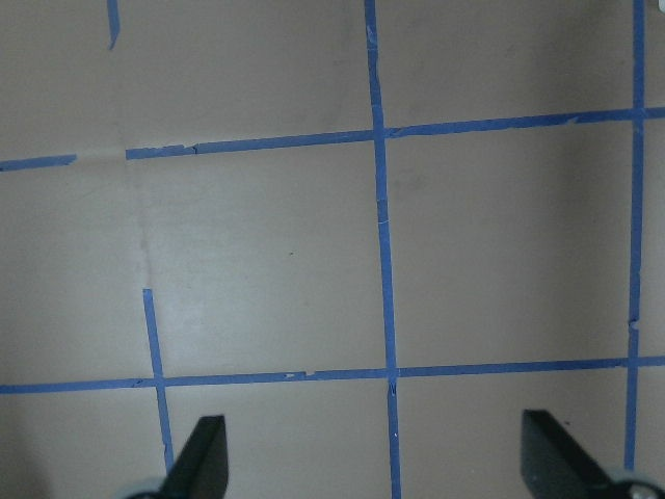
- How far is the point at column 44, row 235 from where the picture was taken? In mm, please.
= 499
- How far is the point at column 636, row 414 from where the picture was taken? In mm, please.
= 488
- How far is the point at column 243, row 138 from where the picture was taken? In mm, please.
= 470
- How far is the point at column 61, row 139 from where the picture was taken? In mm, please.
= 482
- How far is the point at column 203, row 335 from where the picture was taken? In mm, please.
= 505
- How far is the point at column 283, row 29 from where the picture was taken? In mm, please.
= 451
